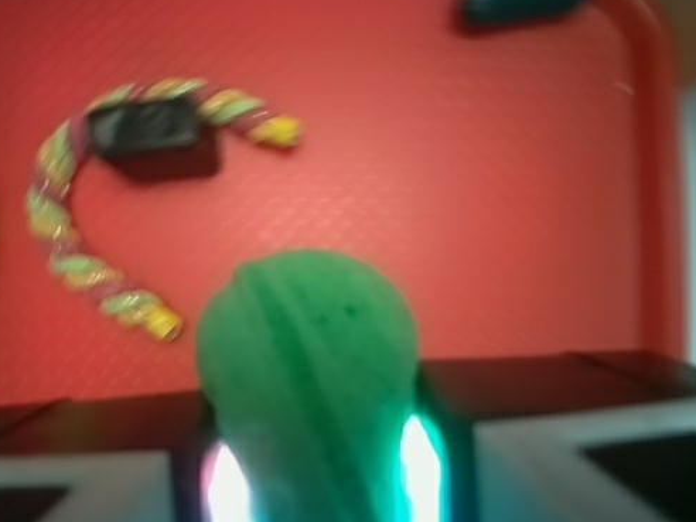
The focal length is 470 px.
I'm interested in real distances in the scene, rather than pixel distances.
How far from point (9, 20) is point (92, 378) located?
0.194 m

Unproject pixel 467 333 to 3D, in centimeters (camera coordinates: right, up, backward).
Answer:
(6.0, -3.6, -23.9)

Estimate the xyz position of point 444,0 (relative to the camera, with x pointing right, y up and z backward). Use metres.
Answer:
(0.052, 0.139, -0.245)

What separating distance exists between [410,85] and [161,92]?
0.127m

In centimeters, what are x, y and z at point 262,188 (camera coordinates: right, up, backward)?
(-4.3, 3.6, -23.2)

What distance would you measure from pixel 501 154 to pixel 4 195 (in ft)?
0.837

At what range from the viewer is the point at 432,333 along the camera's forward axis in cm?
23.7

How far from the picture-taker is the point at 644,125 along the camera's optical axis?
24.8cm

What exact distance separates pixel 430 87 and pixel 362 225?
81 mm

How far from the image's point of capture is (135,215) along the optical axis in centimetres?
22.5

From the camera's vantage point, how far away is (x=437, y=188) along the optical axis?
0.789 ft

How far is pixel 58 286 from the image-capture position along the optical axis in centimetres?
22.0

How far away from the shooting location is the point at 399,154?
0.239 meters

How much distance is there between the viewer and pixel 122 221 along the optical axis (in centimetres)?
22.4

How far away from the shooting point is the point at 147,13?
230mm

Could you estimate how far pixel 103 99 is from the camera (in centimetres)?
22.2

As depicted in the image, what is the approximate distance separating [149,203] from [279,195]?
0.213 ft
